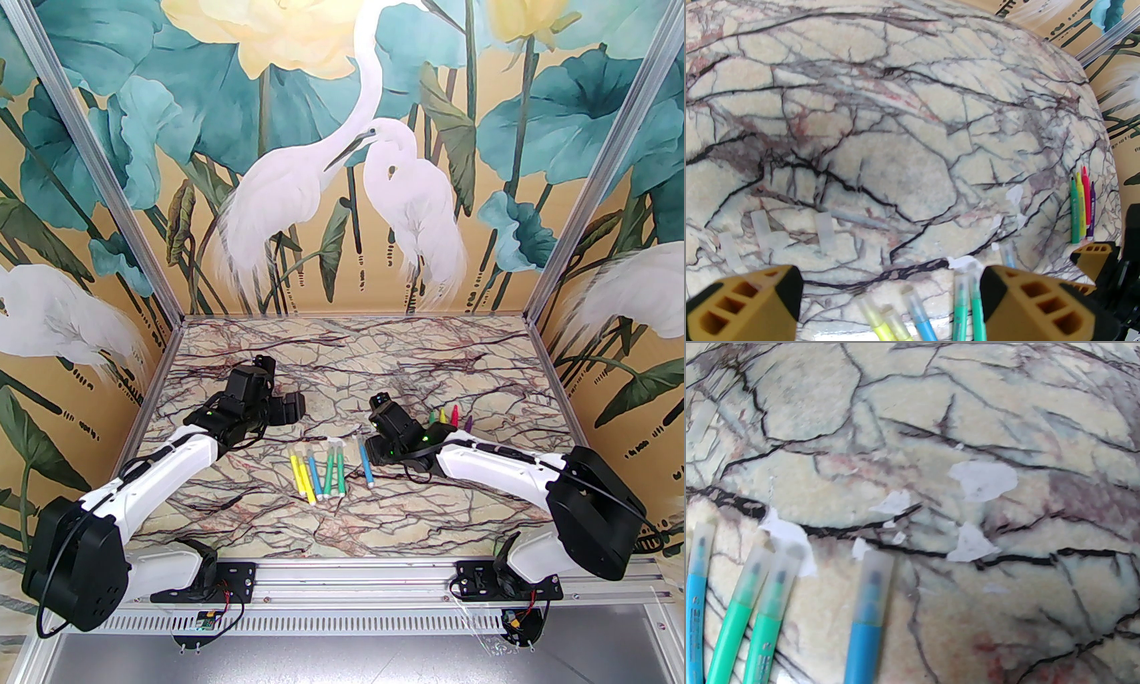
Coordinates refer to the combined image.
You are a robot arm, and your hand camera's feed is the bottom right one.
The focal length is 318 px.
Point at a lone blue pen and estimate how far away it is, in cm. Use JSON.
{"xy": [862, 643], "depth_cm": 14.4}
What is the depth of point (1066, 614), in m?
0.151
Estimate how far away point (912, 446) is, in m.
0.173
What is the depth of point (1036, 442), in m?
0.169
